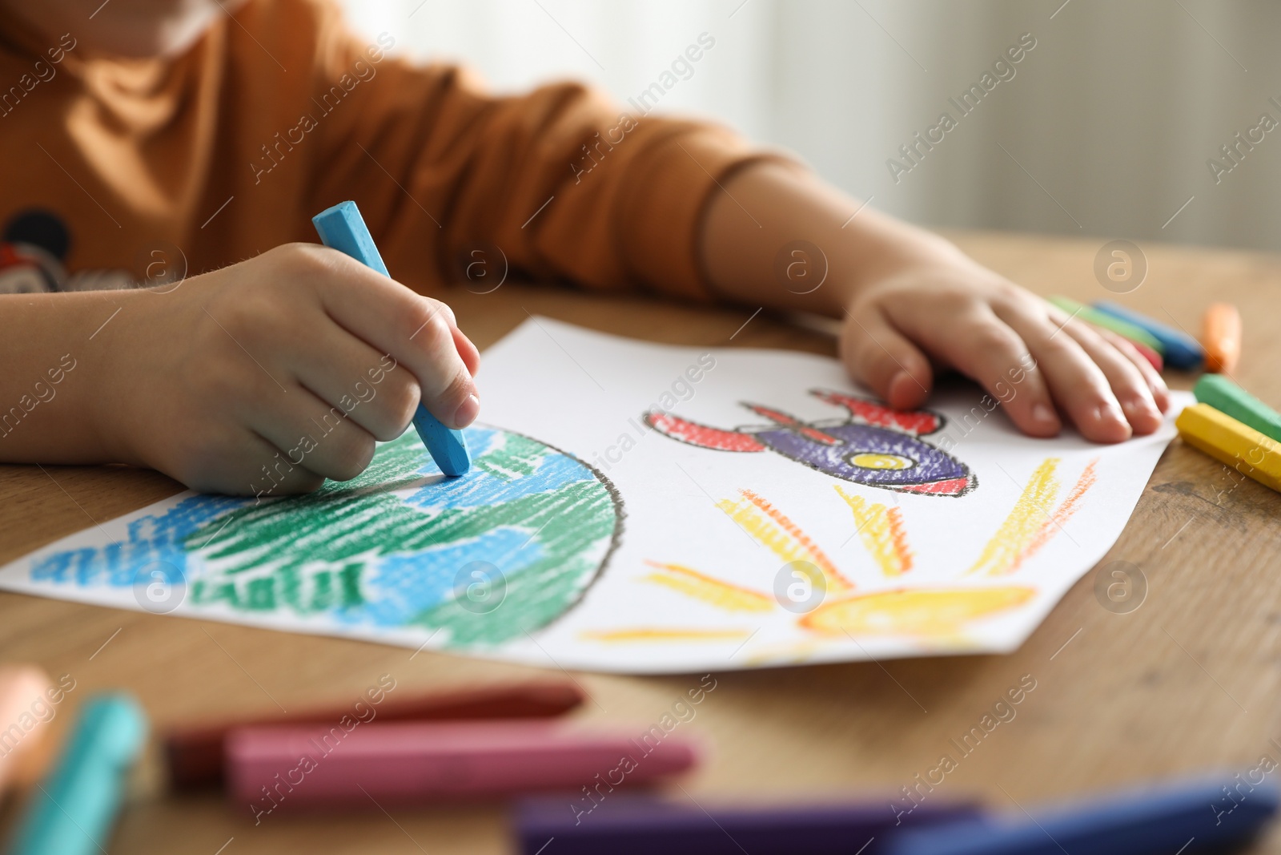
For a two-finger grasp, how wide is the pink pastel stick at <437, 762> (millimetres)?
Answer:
12mm
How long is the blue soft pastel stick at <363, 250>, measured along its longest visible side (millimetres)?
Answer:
62mm
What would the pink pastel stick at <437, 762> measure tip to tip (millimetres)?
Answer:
72mm
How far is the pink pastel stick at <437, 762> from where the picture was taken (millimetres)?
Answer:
253mm
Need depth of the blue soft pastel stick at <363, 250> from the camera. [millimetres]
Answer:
349mm
